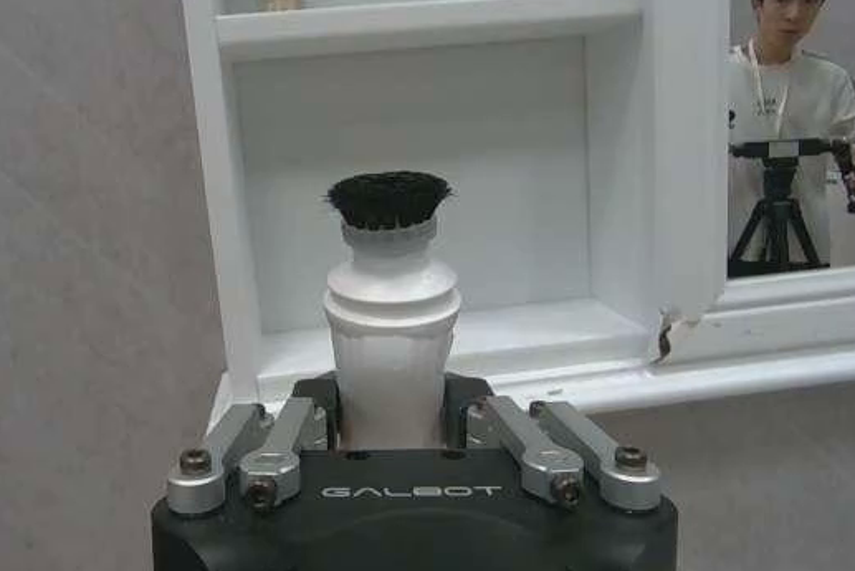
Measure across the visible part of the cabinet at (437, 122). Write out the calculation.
Actual span ≈ 31.0 cm
Edges: (197, 122), (723, 122)
Apparent span = 723 − 197 = 526 px
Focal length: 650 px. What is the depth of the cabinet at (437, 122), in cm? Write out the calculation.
Depth = focal length × actual span ÷ apparent span = 650 × 31.0 ÷ 526 = 38.3 cm
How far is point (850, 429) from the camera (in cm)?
54.5
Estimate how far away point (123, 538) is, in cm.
51.3
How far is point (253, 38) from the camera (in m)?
0.366
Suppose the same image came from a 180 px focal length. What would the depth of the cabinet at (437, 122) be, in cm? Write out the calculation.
Depth = focal length × actual span ÷ apparent span = 180 × 31.0 ÷ 526 = 10.6 cm
